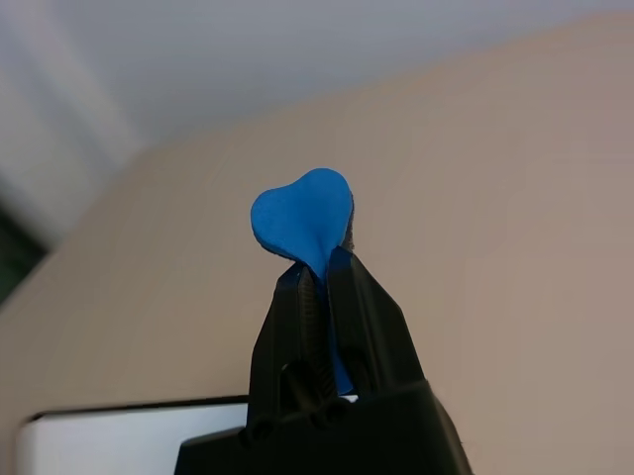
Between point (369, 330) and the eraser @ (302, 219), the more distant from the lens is the eraser @ (302, 219).
